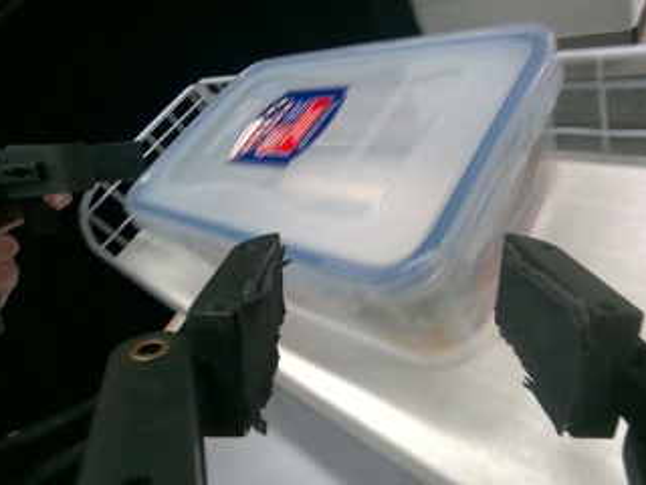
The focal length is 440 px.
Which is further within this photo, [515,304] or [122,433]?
[515,304]

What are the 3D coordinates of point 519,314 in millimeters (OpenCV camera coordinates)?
(45, 16, 96)

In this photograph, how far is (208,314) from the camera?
0.239 feet

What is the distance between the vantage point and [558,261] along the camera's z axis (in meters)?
0.089

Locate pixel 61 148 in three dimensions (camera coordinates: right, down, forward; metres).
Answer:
(-0.122, -0.044, 0.213)

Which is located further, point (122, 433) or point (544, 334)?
point (544, 334)

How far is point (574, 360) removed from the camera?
75 mm

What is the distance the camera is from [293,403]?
43.5cm

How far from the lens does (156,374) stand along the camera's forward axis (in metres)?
0.064

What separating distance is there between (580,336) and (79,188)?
0.225 meters

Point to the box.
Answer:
[372, 152]

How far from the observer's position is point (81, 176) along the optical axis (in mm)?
223

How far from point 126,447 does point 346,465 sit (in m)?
0.362

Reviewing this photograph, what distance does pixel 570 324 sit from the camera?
0.075 m

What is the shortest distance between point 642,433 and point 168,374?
7.4cm

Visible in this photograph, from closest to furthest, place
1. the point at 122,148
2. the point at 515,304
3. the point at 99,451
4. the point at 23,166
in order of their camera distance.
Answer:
the point at 99,451
the point at 515,304
the point at 23,166
the point at 122,148

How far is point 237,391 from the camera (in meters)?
0.075

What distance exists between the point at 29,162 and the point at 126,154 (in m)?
0.066
